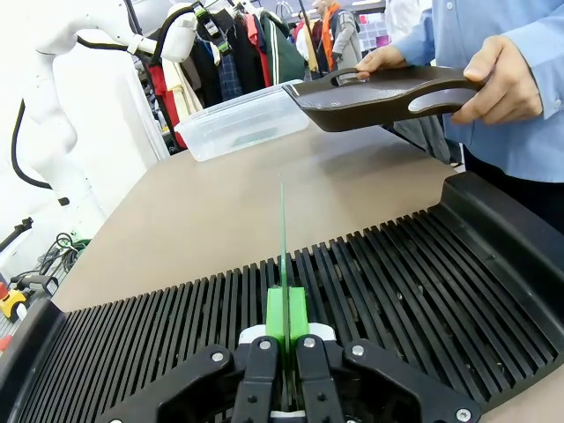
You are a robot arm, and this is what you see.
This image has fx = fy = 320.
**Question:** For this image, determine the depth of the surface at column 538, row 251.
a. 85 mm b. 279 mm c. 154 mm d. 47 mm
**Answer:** c.

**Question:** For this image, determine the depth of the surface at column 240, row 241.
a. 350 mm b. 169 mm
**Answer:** a.

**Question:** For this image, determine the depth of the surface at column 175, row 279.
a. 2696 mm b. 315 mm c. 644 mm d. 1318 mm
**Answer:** b.

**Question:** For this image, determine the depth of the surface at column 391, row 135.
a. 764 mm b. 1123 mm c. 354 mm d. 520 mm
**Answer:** d.

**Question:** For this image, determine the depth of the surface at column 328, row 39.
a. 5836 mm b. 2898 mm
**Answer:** b.

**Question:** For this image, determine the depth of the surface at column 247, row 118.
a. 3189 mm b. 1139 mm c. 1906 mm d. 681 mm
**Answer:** d.

